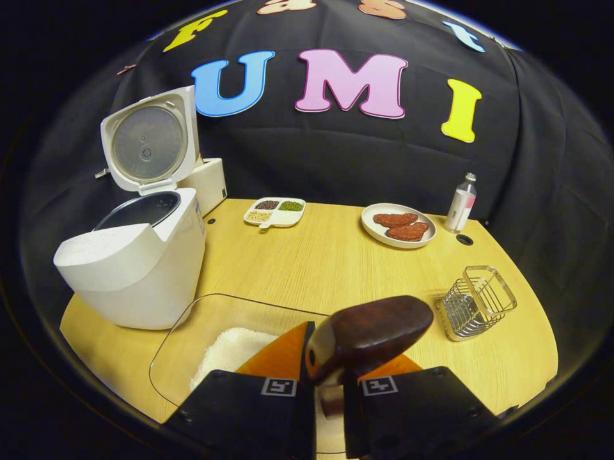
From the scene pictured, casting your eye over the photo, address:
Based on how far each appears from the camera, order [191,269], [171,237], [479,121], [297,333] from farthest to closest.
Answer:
[479,121] → [191,269] → [171,237] → [297,333]

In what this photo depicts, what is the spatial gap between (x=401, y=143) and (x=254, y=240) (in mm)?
610

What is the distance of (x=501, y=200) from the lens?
0.676m

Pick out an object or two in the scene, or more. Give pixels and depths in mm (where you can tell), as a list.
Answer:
- white rice cooker (133, 268)
- dark brown wooden spoon (367, 335): 54 mm
- pale wooden bench (325, 262): 411 mm
- wire chopstick holder (478, 301)

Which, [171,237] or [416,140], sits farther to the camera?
[416,140]

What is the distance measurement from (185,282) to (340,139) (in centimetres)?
63.9

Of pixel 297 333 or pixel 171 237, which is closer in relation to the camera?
pixel 297 333

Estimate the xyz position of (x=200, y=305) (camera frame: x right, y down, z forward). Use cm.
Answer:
(-18.8, 14.4, 30.3)

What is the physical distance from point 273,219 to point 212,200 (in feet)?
0.769

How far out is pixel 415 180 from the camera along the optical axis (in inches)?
27.34

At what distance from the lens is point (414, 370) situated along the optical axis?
6.5 cm

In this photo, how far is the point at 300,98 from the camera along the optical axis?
0.549 m

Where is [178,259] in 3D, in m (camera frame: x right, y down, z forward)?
(-0.191, 0.047, 0.260)

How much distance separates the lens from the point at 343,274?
0.378 metres

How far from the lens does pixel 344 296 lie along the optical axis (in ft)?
1.085

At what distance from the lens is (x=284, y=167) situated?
0.699 m

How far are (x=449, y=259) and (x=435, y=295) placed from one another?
14.9cm

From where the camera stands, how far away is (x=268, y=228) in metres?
0.528
